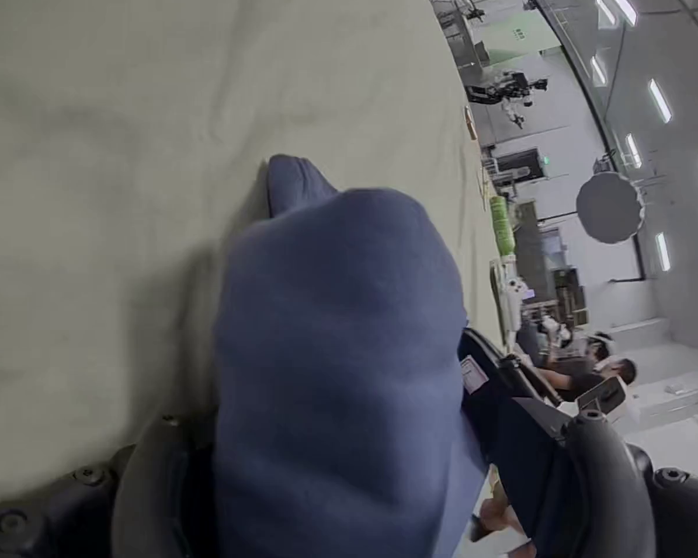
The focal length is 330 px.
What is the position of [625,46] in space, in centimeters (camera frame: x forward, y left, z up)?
(504.0, -708.9, 607.4)

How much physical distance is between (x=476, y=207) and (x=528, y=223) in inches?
130.55

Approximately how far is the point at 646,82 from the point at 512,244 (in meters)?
9.383

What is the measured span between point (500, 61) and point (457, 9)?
1084mm

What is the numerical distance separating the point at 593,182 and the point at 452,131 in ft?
11.925

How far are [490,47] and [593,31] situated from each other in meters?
6.136

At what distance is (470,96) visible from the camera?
12.246ft

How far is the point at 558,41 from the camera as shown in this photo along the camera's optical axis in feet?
11.608

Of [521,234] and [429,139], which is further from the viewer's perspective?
[521,234]

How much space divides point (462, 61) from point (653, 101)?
5672 millimetres

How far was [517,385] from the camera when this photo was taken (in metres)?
0.191

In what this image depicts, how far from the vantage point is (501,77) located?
365.3cm

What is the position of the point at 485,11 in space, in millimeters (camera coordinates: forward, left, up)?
(5091, -2779, 5740)

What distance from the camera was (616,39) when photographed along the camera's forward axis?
17.185 feet

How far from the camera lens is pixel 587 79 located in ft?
23.205

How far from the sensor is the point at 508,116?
12.938 feet

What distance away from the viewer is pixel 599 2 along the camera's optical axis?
4866 millimetres

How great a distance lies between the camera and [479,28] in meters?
4.247

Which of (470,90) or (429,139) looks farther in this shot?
(470,90)

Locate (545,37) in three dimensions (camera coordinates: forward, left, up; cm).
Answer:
(366.4, -303.4, 384.5)
